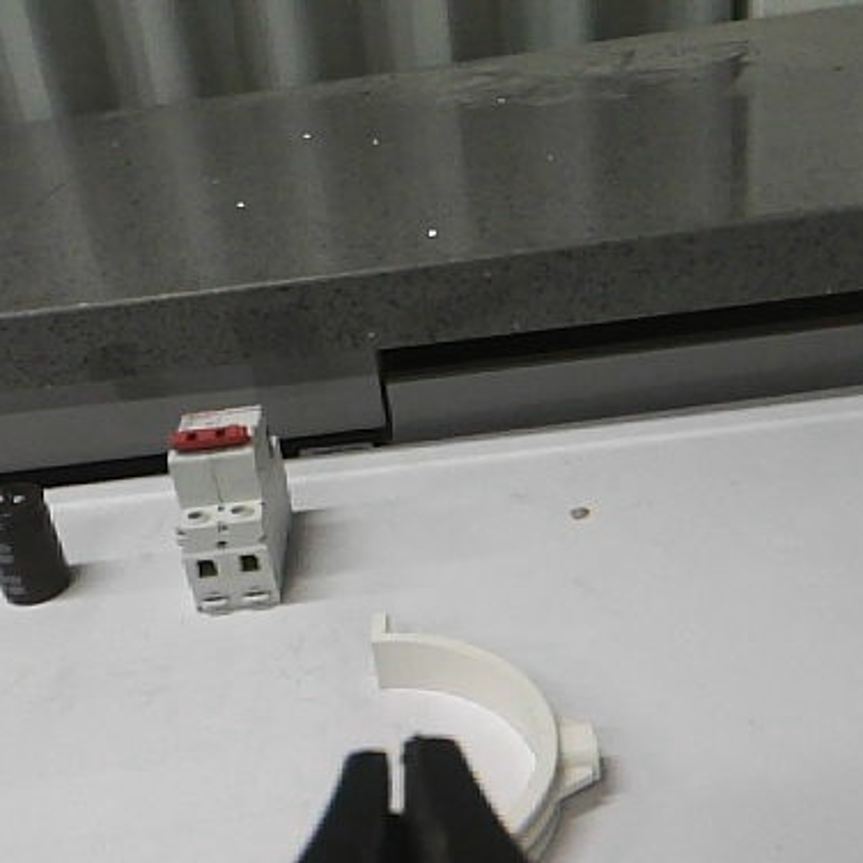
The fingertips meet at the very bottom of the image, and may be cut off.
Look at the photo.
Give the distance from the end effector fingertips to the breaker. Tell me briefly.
roughly 35.0 cm
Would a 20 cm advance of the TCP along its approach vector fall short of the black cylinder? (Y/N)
Y
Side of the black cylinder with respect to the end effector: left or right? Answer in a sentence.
For the black cylinder, it's left.
